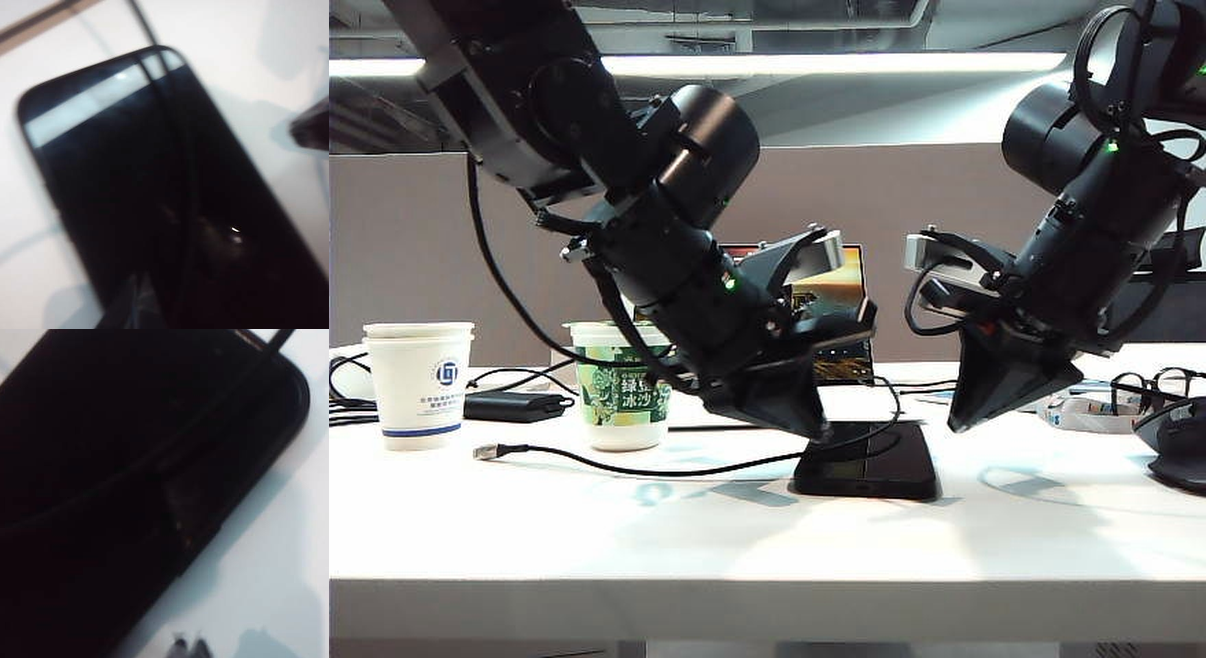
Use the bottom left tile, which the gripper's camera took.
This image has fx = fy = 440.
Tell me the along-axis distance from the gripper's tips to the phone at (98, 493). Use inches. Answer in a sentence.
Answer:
Counting only the direction the gripper points, the phone at (98, 493) is ahead of the jaw tips by 1.8 inches.
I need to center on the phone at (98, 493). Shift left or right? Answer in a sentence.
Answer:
To bring the tool in line with the phone at (98, 493), nudge it left.
